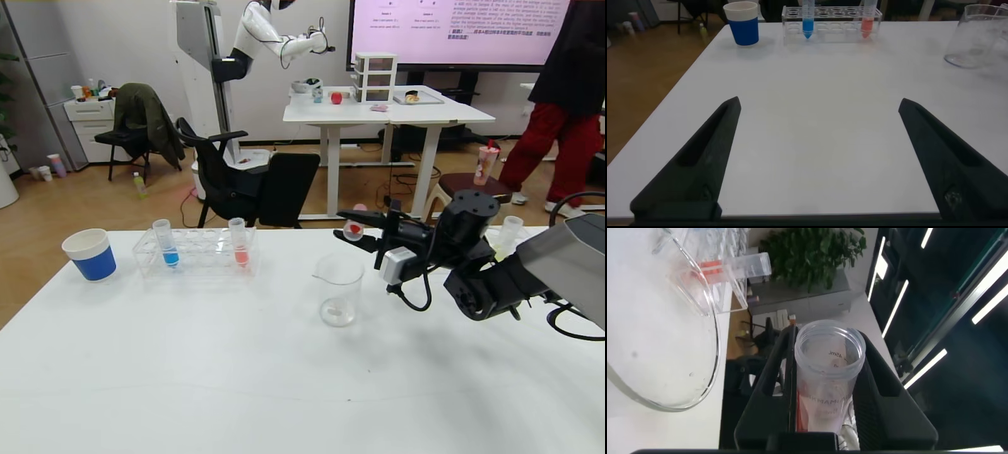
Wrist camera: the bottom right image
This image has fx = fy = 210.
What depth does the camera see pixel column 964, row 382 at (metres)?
Approx. 3.66 metres.

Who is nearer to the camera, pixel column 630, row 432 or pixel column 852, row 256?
Pixel column 630, row 432.

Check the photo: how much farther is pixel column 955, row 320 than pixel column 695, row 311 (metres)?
Approx. 3.08 metres.

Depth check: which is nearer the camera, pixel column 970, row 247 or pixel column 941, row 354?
Pixel column 970, row 247.

